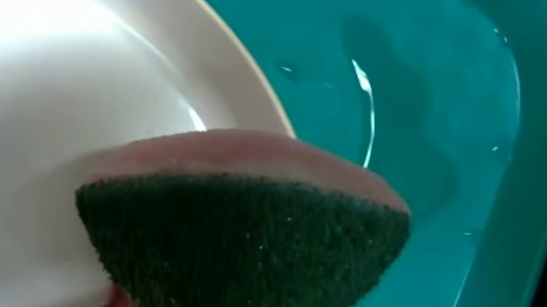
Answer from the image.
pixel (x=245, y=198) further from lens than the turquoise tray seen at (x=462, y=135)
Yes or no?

no

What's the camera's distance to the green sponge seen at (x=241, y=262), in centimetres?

6.8 cm, roughly.

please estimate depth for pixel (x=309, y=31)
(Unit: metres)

Close to 0.145 m.

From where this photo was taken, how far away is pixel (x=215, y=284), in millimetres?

I'd say 68 mm.

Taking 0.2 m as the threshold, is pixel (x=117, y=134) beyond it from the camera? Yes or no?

no

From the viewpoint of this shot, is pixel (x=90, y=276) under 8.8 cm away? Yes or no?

no

